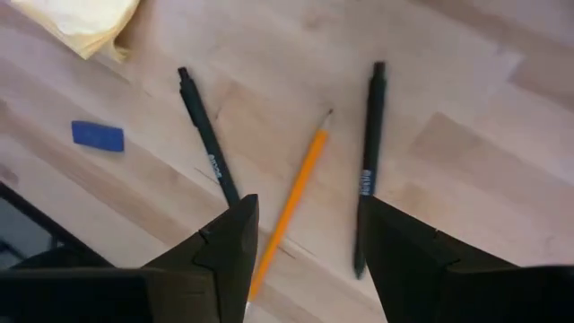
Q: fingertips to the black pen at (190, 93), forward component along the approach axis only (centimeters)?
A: 11.4 centimeters.
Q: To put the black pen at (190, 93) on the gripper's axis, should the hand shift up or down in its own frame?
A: Up.
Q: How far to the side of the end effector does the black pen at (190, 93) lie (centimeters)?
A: Left by 7.8 centimeters.
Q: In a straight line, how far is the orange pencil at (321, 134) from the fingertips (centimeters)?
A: 8.9 centimeters.
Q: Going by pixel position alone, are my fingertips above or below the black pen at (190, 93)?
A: Below.
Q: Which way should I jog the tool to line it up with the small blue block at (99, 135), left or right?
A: Left.
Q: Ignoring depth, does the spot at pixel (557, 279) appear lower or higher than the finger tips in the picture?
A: Lower.
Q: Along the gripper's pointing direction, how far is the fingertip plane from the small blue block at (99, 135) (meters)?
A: 0.147 meters.
